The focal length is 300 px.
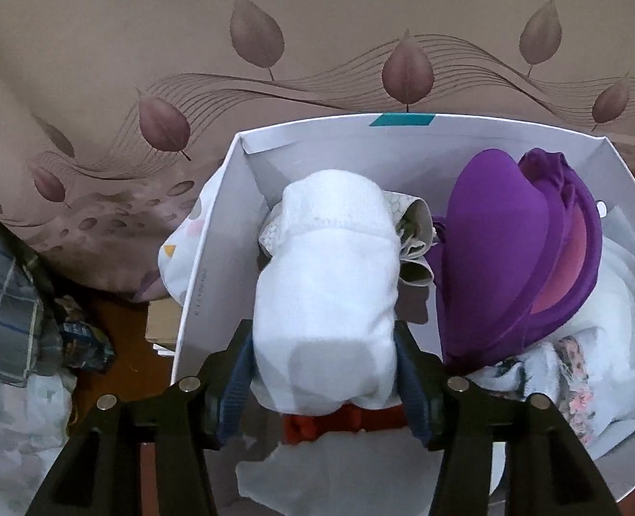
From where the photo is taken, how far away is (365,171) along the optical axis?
0.20 meters

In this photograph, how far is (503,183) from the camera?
129 mm

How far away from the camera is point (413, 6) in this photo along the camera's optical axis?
0.18 metres

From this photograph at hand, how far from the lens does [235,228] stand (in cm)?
17.1

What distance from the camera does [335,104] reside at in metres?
0.31

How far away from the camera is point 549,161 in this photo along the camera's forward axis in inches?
4.62

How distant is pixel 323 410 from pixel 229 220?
11.5cm

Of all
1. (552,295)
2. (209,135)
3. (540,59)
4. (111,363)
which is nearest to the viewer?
(552,295)

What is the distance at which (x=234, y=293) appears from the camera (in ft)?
0.53

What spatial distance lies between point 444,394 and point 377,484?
0.121ft

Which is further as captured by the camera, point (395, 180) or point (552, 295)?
point (395, 180)

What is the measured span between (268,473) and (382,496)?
3.7cm

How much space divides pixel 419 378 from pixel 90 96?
395mm

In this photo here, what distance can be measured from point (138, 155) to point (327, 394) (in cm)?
37.4

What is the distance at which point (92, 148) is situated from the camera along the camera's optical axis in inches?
11.20

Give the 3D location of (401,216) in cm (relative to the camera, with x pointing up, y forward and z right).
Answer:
(2.0, 14.0, 4.1)

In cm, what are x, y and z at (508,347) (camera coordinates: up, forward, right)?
(-4.4, 11.6, 9.1)

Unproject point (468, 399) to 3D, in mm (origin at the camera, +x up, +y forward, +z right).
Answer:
(-38, 66, 40)

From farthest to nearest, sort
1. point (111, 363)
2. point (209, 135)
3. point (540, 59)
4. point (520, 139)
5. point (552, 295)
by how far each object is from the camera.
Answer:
point (111, 363) > point (209, 135) > point (540, 59) > point (520, 139) > point (552, 295)

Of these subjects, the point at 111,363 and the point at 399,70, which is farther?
the point at 111,363

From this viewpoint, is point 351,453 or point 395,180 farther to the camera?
point 395,180

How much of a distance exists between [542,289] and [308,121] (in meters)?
0.16

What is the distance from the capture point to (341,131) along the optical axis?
6.84 inches
